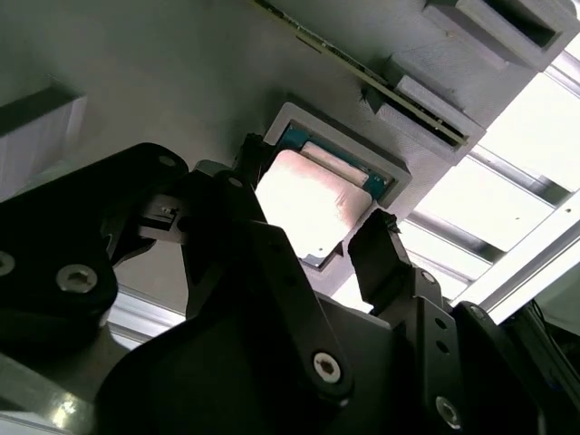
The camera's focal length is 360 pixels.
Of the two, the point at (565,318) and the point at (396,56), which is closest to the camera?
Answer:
That's the point at (396,56).
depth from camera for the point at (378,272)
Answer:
About 129 mm.
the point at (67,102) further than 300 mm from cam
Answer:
No
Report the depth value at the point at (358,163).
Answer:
139 mm, roughly.
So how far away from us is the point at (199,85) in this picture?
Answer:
Approximately 136 mm.
